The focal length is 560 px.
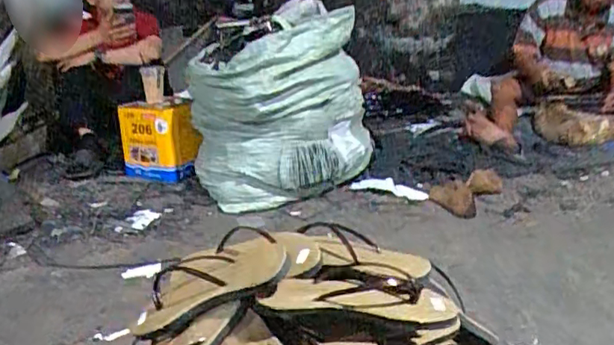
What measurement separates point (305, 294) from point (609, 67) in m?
2.024

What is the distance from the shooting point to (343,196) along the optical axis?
5.408ft

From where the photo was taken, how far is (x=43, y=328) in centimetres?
109.9

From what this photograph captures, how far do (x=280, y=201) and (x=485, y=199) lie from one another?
2.066 feet

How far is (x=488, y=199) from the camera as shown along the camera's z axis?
1.725 m

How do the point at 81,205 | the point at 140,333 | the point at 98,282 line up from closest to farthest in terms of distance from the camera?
the point at 140,333 < the point at 98,282 < the point at 81,205

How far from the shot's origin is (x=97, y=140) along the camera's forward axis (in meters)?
1.995

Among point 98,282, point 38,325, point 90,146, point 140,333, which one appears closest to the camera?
point 140,333

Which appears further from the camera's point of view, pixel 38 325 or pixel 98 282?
pixel 98 282

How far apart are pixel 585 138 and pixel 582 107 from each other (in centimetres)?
13.6

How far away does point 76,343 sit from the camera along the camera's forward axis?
3.356 feet

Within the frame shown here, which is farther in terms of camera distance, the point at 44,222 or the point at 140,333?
the point at 44,222

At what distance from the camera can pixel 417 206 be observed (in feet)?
5.313

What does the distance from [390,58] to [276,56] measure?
1143 mm

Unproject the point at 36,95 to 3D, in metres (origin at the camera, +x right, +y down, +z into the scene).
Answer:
(-1.071, -0.307, 2.178)

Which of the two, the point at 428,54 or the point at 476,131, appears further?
the point at 428,54

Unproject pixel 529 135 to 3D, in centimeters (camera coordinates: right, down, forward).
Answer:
(81.9, -13.5, 210.8)

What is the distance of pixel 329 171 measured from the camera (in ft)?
5.537

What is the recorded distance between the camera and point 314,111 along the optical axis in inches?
64.28

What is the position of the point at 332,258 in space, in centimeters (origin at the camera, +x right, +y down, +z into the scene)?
(3.4, 11.4, 74.0)

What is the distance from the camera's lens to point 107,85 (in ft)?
6.497

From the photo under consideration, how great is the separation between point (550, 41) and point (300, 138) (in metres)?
1.338

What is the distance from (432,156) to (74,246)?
49.33 inches
